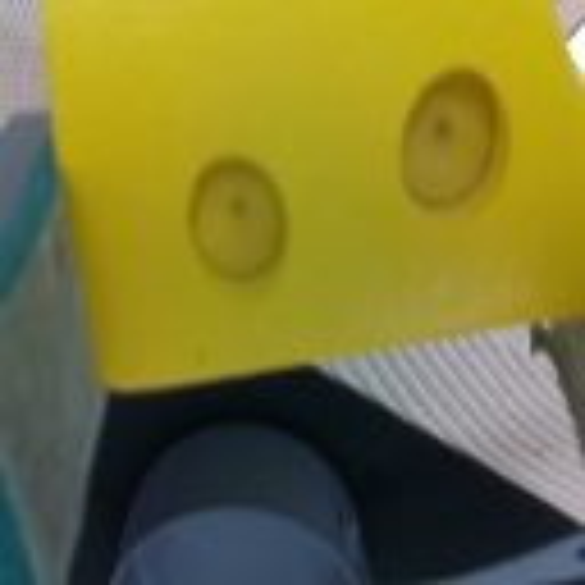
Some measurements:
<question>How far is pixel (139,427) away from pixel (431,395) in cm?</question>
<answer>11.4</answer>
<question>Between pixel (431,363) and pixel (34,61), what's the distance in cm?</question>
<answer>15.5</answer>
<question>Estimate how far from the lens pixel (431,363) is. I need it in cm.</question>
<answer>21.1</answer>
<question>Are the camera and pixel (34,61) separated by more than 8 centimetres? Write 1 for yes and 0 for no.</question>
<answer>1</answer>
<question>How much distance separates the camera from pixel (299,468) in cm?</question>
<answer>21.7</answer>
